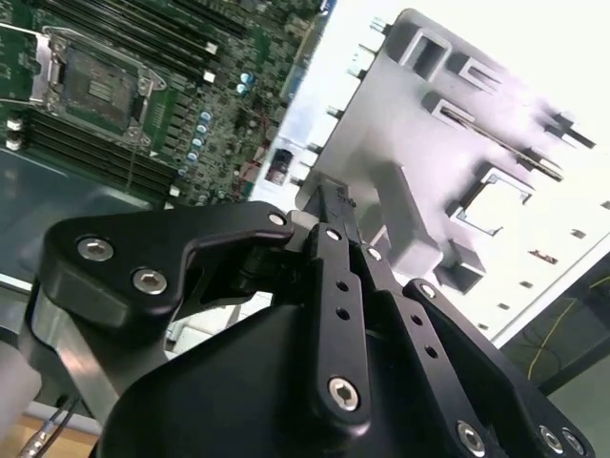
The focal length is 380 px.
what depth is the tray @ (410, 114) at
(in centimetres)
34.0 cm
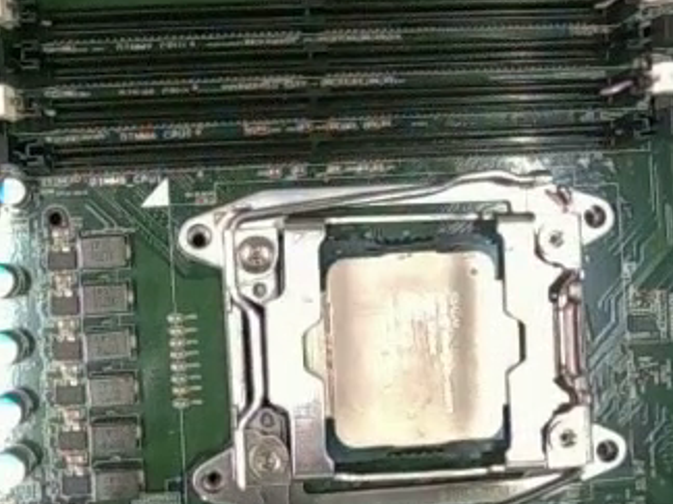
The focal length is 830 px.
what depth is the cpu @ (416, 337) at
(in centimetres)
18.9 cm
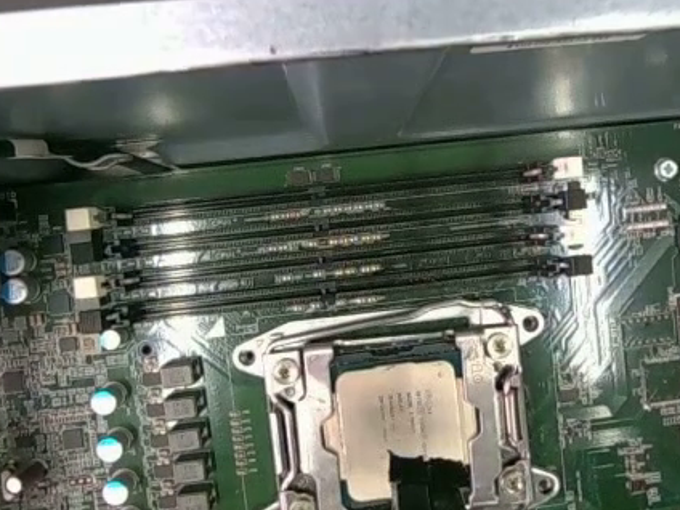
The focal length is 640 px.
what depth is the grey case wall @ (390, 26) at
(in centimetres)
5.9 cm
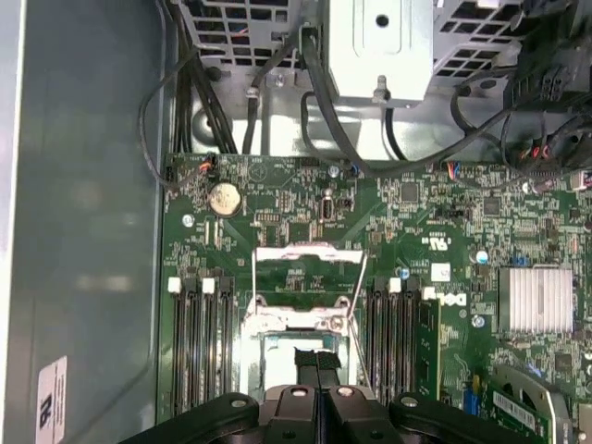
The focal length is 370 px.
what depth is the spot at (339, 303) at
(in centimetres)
24.5 cm
